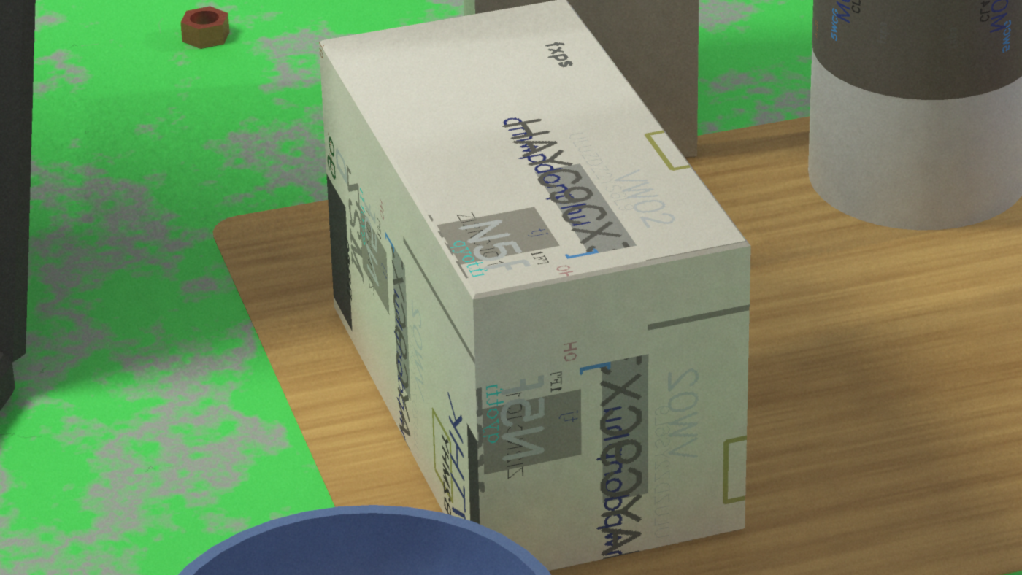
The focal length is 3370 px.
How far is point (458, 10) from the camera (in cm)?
101.6
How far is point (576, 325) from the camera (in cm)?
74.5
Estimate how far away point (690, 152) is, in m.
0.937
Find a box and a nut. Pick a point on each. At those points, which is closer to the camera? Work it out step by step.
Box: pixel (537, 284), depth ≈ 73.6 cm
Nut: pixel (204, 27), depth ≈ 99.6 cm
Comparison: 73.6 < 99.6
Answer: box
